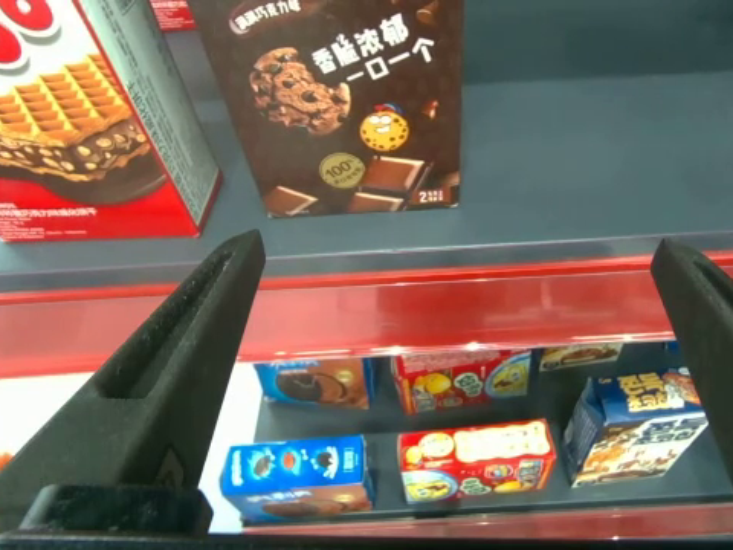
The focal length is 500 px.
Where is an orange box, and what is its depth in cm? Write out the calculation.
Location: (474, 460)
Opposite edges: (401, 469), (555, 453)
Apparent size = sqrt((555 - 401)**2 + (469 - 453)**2) = 155 px
Physical size ~ 13.9 cm
Depth = focal length * physical size / apparent size = 500 * 13.9 / 155 = 44.8 cm
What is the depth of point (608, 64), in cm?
30.1
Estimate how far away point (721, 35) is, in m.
0.318
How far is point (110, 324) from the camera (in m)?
0.214
